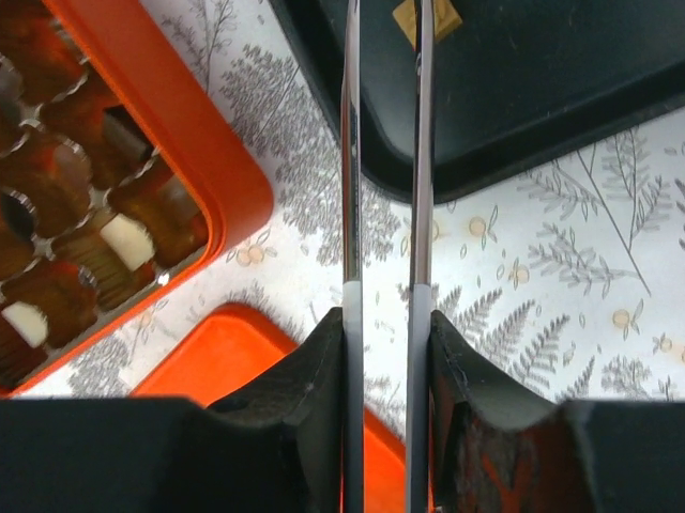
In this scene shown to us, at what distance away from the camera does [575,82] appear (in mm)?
192

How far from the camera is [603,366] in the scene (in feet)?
0.760

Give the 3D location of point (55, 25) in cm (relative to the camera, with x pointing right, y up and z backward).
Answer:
(-13.5, 10.9, -23.3)

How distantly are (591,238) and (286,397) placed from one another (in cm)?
18.8

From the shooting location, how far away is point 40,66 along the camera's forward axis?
0.745 feet

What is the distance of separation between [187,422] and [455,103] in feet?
0.653

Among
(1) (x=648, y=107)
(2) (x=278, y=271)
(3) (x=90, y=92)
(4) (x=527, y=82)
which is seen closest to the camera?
(1) (x=648, y=107)

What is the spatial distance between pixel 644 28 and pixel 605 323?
137 millimetres

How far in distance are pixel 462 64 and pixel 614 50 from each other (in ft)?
0.209

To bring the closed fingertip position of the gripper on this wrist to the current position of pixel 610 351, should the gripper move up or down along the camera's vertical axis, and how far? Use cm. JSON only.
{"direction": "down", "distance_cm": 3.0}

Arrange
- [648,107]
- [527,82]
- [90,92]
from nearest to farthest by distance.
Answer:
[648,107]
[527,82]
[90,92]

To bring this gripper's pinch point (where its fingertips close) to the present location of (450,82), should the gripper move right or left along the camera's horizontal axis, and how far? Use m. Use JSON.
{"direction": "right", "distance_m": 0.034}

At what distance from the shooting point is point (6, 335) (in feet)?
0.903

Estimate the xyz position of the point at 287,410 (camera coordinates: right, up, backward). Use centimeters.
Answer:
(-0.8, -2.4, -7.2)

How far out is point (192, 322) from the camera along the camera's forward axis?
28.7 cm

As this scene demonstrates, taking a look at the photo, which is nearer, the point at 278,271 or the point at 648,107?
the point at 648,107

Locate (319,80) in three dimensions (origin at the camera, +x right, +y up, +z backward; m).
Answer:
(-0.009, 0.074, -0.197)

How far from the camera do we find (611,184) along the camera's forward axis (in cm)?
20.2

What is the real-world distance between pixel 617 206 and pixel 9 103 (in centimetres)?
29.3

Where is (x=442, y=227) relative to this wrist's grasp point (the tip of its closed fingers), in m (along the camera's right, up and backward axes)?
(0.036, 0.035, -0.081)

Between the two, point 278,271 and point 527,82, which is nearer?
point 527,82

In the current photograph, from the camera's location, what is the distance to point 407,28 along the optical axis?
0.645 feet

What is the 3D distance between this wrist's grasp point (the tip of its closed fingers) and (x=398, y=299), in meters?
0.101

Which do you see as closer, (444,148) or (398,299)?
(444,148)

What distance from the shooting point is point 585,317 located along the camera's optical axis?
0.740ft

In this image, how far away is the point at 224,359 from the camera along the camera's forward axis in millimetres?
280
